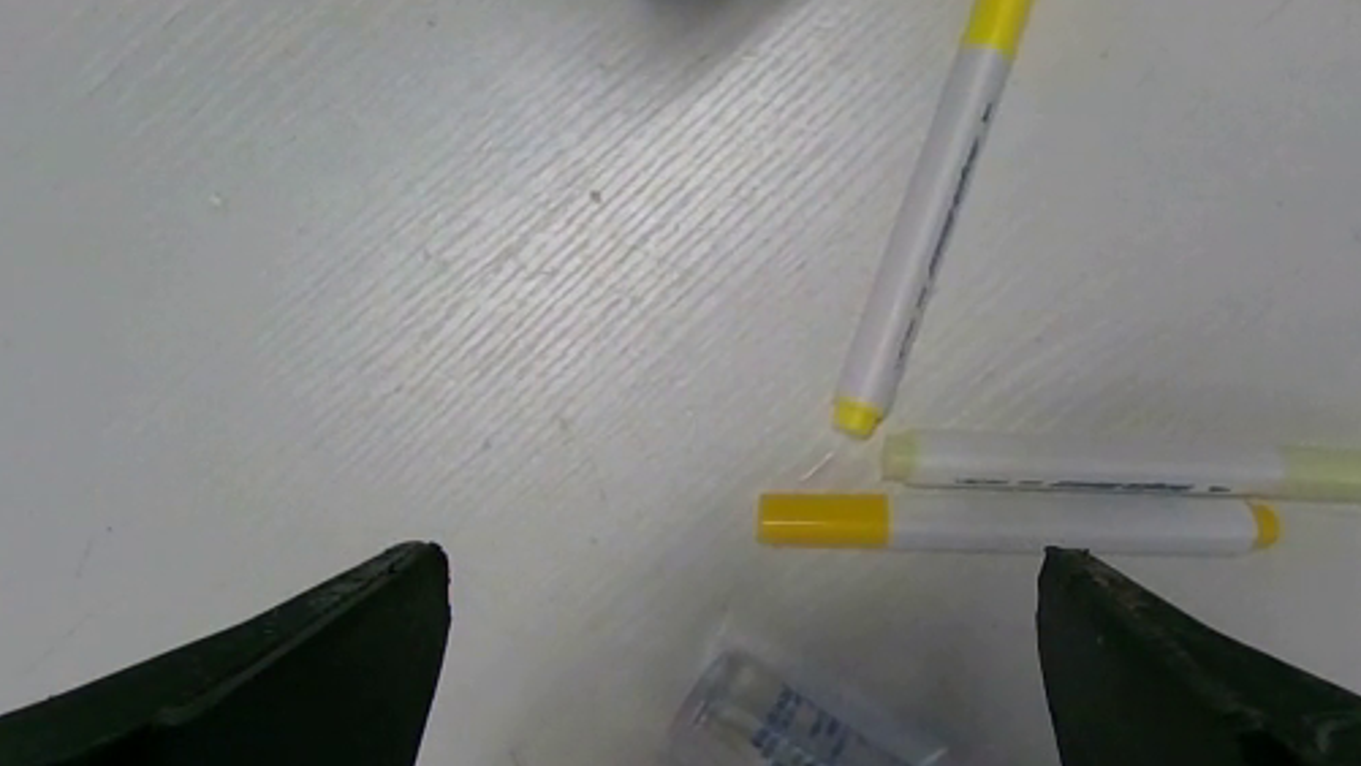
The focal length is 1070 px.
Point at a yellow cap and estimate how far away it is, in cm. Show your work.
Location: (791, 520)
Opposite edges: (759, 520), (889, 520)
Span in pixels = 889 − 759 = 130 px
Physical span ≈ 3.1 cm
Distance = focal length × physical span / span in pixels = 1070 × 3.1 / 130 = 25.5 cm
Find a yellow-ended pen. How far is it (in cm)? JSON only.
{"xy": [938, 188], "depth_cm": 25.0}
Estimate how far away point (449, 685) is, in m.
0.261
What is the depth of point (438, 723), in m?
0.261
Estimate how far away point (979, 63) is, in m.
0.247
